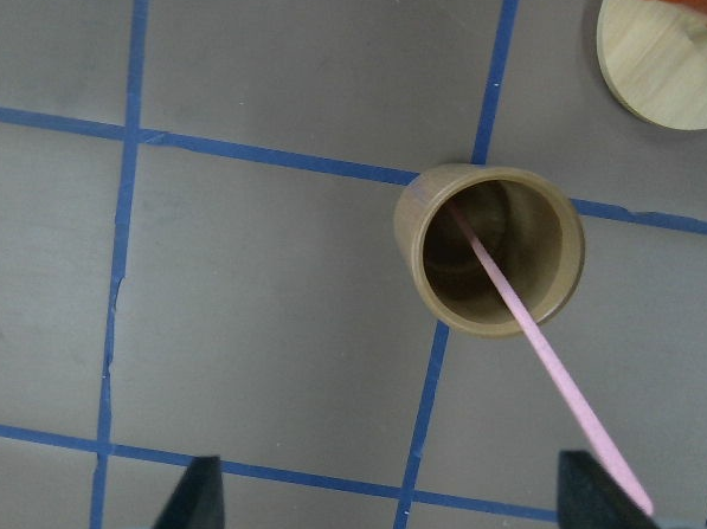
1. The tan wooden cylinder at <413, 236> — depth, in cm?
It's about 26.2 cm away.
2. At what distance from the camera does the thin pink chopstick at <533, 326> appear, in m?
It's 0.258 m away.
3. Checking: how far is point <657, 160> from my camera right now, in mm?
Approximately 374 mm.
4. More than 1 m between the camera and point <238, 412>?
Nope
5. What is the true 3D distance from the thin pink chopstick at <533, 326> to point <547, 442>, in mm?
Looks like 199 mm.
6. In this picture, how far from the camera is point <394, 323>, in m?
0.398 m from the camera.
